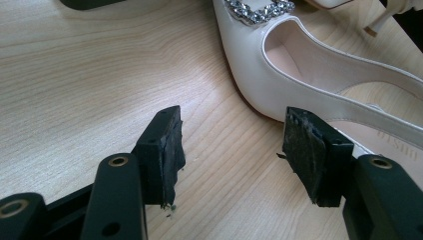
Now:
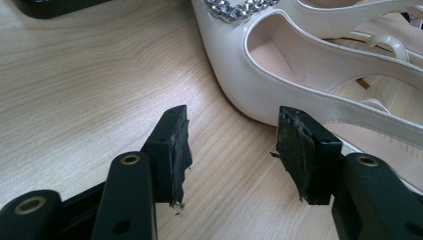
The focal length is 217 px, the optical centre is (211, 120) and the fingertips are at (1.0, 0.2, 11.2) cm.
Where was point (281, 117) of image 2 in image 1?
[288, 118]
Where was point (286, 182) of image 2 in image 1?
[289, 177]
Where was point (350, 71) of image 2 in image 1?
[355, 77]
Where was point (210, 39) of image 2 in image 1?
[229, 39]
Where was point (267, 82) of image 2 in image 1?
[281, 81]
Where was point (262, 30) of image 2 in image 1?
[277, 34]
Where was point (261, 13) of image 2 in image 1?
[278, 19]
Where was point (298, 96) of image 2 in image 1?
[309, 96]
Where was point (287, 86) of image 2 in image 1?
[300, 86]
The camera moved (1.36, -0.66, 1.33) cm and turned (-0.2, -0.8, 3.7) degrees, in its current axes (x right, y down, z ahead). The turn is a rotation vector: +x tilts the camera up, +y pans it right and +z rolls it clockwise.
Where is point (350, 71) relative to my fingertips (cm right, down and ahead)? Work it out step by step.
In image 1: (355, 77)
Lens distortion: small
Corrected for the turn = (355, 77) rotated by (0.2, 0.8, -3.7) degrees = (356, 66)
Parallax in x = 356 − 350 = 6 px, too small to triangulate
Depth by eye ≈ 15.6 cm
Right of the camera = (x − centre x) × depth ÷ focal length = (350 − 211) × 15.6 ÷ 217 = 10.0 cm
Down from the camera = (y − centre y) × depth ÷ focal length = (71 − 120) × 15.6 ÷ 217 = -3.5 cm
From the fingertips = (right, down, depth) − fingertips = (10.0, -3.5, 15.6) − (1.0, 0.2, 11.2) = (9.0, -3.7, 4.4) cm
Between the fingers? no
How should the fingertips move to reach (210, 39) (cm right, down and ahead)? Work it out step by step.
In image 1: (229, 39)
Lens distortion: small
Corrected for the turn = (229, 39) rotated by (0.2, 0.8, -3.7) degrees = (227, 37)
Parallax in x = 227 − 210 = 17 px
Pixels from centre = 227 − 211 = 16 px
Depth = (focal length × move right − pixels from centre × move ahead) ÷ parallax = (217 × 1.36 − 16 × 1.33) ÷ 17 = (295.12 − 21.28) ÷ 17 = 273.84 ÷ 17 = 16.1 cm
Right of the camera = (x − centre x) × depth ÷ focal length = (210 − 211) × 16.1 ÷ 217 = -0.1 cm
Down from the camera = (y − centre y) × depth ÷ focal length = (39 − 120) × 16.1 ÷ 217 = -6.0 cm
From the fingertips = (right, down, depth) − fingertips = (-0.1, -6.0, 16.1) − (1.0, 0.2, 11.2) = (-1.1, -6.2, 4.9) cm
Between the fingers? no
